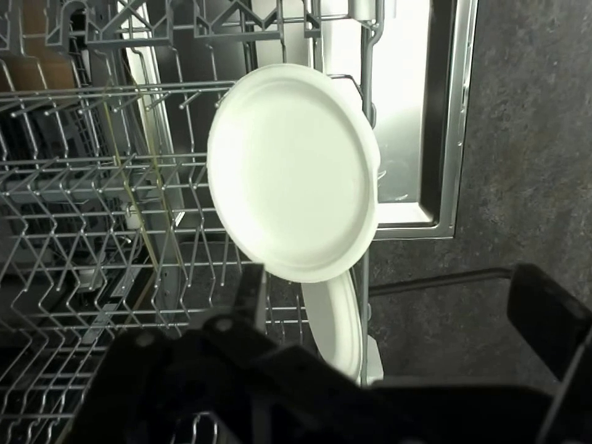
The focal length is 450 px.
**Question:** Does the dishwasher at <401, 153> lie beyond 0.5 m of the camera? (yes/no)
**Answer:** yes

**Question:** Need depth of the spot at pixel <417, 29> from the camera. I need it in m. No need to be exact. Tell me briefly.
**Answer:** Roughly 0.78 m from the viewpoint.

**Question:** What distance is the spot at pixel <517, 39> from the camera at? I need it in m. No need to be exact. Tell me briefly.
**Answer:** The spot at pixel <517, 39> sits about 0.97 m away.

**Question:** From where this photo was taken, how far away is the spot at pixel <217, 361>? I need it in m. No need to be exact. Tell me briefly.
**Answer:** 0.11 m, roughly.

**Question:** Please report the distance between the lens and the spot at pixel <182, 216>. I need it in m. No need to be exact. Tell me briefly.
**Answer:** Roughly 0.55 m.

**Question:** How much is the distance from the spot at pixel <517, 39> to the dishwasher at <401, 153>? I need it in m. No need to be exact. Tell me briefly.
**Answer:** They're about 0.39 m apart.

